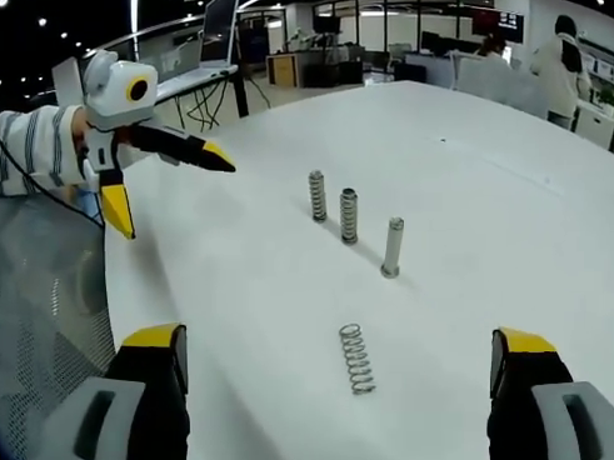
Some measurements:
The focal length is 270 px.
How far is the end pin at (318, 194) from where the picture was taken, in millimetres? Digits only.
274
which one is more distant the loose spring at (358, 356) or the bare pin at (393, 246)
bare pin
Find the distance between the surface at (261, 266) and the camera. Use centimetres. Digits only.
25.3
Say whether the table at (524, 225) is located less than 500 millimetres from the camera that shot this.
yes
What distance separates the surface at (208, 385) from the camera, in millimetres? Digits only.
164
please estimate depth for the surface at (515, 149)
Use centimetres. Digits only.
40.9
